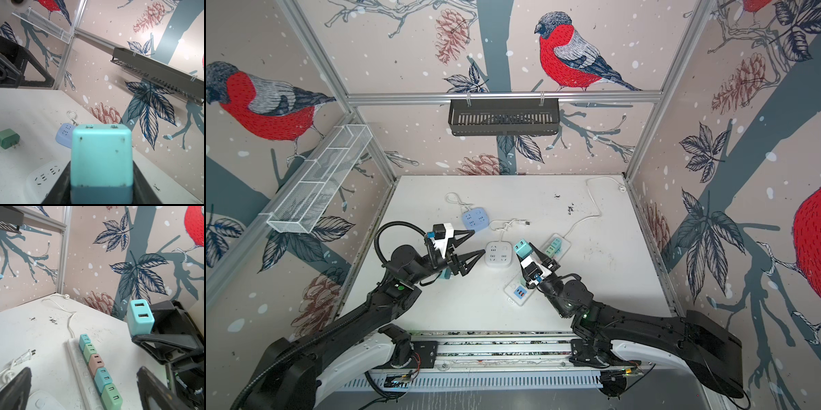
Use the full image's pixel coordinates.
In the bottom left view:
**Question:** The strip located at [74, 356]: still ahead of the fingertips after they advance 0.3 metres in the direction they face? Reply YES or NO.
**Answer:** NO

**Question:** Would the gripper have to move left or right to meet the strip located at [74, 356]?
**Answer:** The strip located at [74, 356]? left.

